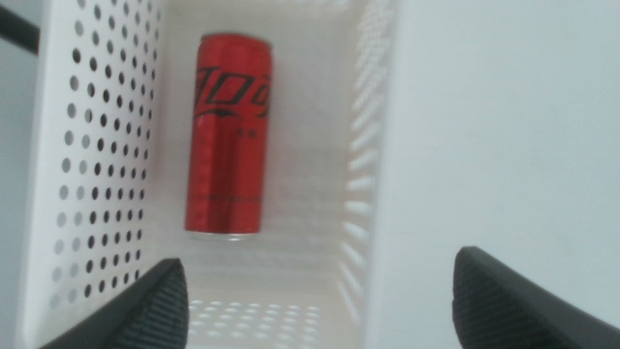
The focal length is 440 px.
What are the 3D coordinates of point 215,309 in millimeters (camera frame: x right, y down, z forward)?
(-70, 100, 328)

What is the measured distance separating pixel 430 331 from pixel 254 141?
0.648ft

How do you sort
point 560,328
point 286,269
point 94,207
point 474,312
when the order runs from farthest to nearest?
point 286,269 → point 94,207 → point 474,312 → point 560,328

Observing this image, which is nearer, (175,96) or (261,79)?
(261,79)

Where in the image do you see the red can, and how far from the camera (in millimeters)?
[231, 136], 280 millimeters

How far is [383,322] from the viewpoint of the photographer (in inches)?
13.31

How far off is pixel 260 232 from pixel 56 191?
0.474 feet

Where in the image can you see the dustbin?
(382, 145)

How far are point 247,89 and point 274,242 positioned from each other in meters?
0.115

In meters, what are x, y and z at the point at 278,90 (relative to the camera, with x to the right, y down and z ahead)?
(-0.023, -0.063, 0.326)

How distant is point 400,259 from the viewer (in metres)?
0.342

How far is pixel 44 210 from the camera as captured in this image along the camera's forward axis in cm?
20.5

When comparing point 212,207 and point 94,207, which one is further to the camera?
point 212,207

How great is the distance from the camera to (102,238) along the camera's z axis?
0.854 ft

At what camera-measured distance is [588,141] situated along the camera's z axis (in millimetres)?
343

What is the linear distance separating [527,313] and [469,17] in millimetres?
320

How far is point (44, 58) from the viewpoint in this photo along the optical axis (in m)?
0.206

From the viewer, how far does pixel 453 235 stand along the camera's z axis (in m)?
0.342

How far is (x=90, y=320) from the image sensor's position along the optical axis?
87 millimetres
